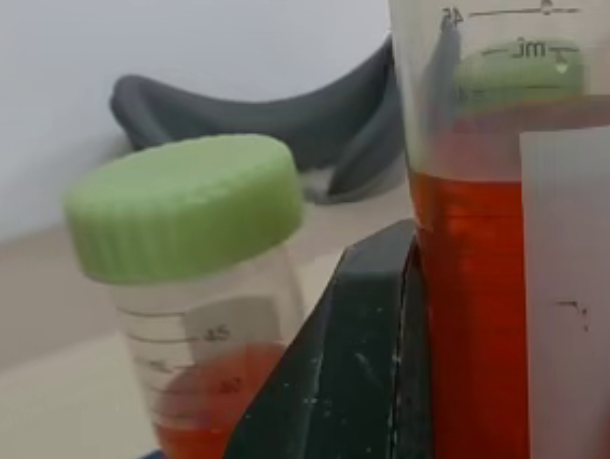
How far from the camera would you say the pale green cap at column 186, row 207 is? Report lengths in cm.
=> That's 13.0 centimetres.
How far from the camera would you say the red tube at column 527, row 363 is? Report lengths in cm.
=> That's 7.5 centimetres.
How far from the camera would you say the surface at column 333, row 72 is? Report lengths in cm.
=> That's 58.8 centimetres.
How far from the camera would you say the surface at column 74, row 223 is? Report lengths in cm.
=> That's 14.3 centimetres.
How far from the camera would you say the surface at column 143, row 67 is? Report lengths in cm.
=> That's 54.5 centimetres.
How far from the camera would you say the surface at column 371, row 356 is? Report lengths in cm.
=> That's 7.0 centimetres.
